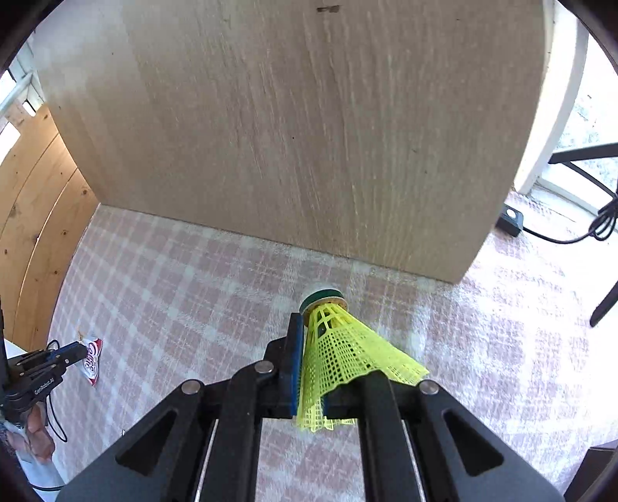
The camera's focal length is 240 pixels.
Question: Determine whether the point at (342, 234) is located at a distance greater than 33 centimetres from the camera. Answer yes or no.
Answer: No.

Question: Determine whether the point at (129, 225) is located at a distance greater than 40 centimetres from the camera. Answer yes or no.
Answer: No.

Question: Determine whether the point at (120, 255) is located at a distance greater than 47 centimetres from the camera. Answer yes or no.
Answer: No.

